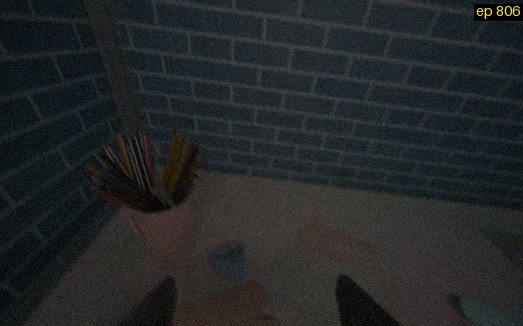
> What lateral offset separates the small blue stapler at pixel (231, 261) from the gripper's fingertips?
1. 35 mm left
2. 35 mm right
1.
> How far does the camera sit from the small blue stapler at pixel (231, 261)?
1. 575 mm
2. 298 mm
2.
